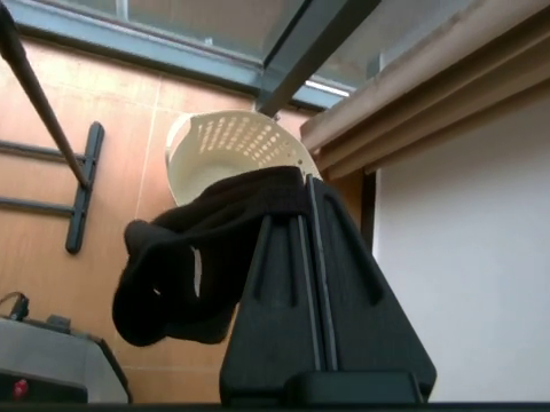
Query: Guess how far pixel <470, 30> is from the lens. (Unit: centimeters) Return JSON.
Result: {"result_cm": 70.6}
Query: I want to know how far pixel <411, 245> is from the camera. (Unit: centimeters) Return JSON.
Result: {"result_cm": 121.6}
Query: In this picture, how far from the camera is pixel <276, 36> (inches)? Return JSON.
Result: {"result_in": 48.3}
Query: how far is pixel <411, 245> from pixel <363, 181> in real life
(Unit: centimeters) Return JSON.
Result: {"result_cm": 38.0}
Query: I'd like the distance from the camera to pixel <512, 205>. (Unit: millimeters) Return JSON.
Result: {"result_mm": 905}
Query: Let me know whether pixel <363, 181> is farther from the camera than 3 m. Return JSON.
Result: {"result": false}
